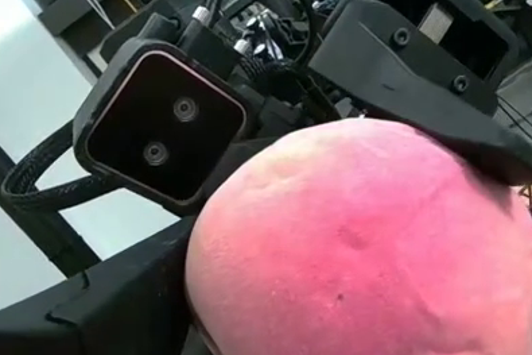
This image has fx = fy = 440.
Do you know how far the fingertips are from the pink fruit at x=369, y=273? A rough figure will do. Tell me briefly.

Close to 4 cm.

